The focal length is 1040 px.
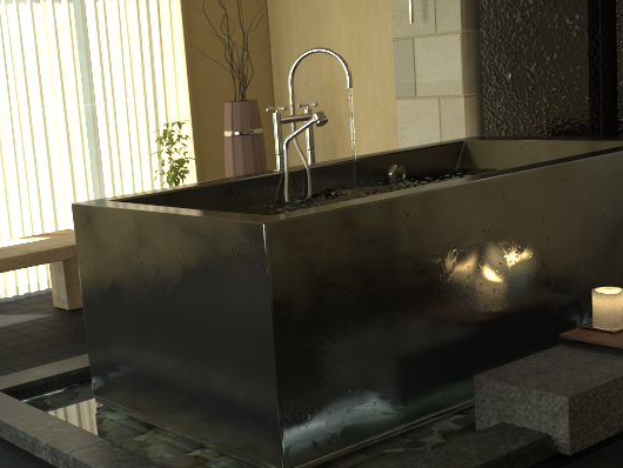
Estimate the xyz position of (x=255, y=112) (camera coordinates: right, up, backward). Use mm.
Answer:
(-312, 672, -5801)

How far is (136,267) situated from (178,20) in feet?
10.8

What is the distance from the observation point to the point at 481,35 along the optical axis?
519 cm

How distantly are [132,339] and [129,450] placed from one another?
0.49 meters

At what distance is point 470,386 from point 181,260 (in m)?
1.03

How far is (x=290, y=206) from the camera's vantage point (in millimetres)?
3904

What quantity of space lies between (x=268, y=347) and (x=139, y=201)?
1028 millimetres

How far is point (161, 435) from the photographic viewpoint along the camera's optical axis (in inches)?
131

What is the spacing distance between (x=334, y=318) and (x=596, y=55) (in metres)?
2.40

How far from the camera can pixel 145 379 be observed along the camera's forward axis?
339cm

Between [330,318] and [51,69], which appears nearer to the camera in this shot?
[330,318]

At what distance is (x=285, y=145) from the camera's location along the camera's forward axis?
409cm

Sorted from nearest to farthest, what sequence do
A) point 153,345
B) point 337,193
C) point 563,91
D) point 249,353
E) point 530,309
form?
point 249,353
point 153,345
point 530,309
point 337,193
point 563,91

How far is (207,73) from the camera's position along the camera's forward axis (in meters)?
6.52

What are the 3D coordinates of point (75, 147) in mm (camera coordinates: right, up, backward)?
(-1345, 496, -5879)

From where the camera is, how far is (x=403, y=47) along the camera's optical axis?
18.2 ft

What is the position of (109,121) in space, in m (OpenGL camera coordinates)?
(-1.17, 0.66, -6.02)

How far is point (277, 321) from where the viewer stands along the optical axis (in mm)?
2843

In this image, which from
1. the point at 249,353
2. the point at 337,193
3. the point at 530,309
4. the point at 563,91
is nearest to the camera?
the point at 249,353

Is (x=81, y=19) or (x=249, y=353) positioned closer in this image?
(x=249, y=353)

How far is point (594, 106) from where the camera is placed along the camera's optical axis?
4829 mm

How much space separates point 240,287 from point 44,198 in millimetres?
3153

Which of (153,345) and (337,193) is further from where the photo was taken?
(337,193)
